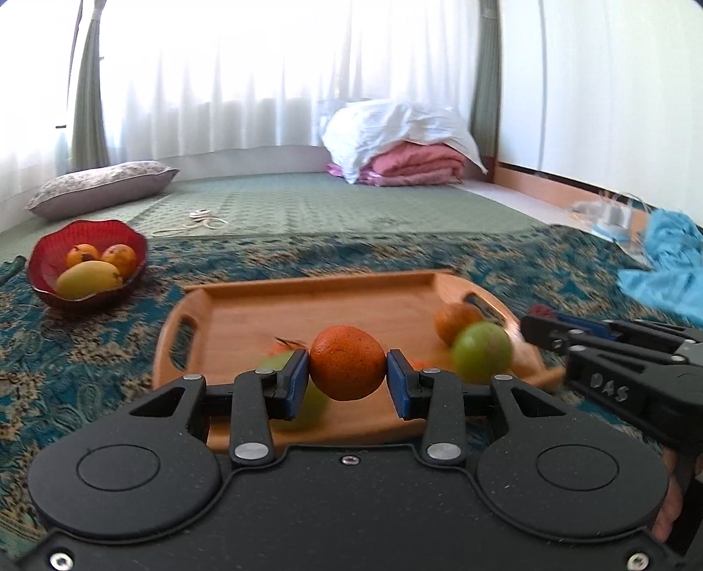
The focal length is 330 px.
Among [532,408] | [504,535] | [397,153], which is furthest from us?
[397,153]

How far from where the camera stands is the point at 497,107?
154.8cm

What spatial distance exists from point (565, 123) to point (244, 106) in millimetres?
1520

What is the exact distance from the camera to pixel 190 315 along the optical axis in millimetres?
326

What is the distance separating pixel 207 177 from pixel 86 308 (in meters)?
1.390

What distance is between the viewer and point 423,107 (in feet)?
4.570

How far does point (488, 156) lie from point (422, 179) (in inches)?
23.66

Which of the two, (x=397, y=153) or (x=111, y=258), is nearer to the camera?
(x=111, y=258)

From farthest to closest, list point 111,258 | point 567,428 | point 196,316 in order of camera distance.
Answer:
point 111,258, point 196,316, point 567,428

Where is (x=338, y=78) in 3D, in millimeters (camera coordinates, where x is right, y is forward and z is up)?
(-60, 1473, 1023)

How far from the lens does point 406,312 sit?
395 mm

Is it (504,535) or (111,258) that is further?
(111,258)

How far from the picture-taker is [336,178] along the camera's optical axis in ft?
4.940

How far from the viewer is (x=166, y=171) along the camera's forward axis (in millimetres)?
1133

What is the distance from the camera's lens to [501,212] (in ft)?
3.312

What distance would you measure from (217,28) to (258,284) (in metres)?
1.584

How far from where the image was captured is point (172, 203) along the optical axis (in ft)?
3.315

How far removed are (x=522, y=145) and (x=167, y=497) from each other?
70.49 inches

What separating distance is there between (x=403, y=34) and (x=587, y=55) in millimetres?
1003

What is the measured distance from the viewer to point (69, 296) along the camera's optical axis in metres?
0.326

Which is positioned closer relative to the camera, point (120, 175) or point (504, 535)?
point (504, 535)

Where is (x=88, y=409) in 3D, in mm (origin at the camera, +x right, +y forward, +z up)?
(-240, 211, -121)

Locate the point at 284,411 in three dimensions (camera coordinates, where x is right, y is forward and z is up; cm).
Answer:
(-2.0, 9.6, -4.2)
